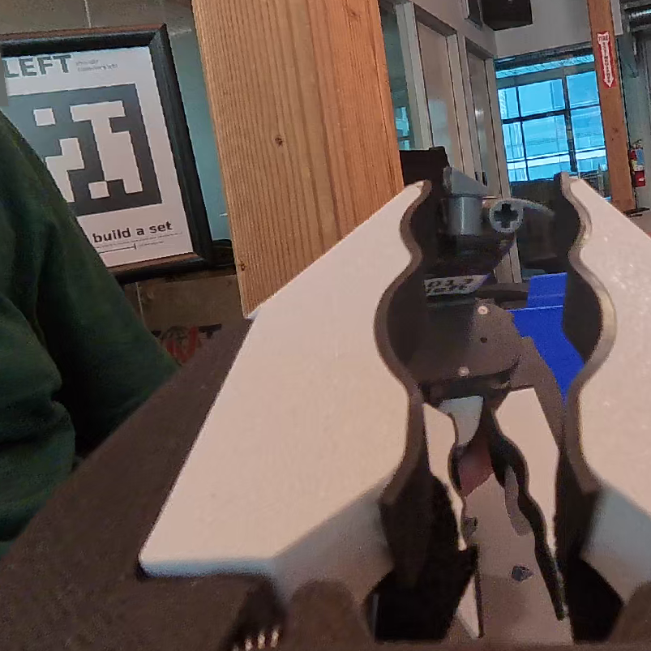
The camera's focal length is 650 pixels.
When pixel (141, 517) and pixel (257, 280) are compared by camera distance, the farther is pixel (257, 280).
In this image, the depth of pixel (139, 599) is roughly 6.9 cm.
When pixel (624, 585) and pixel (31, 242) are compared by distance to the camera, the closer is pixel (624, 585).
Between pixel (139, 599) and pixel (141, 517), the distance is 0.9 cm.
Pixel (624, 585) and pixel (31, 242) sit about 41.2 cm from each other.
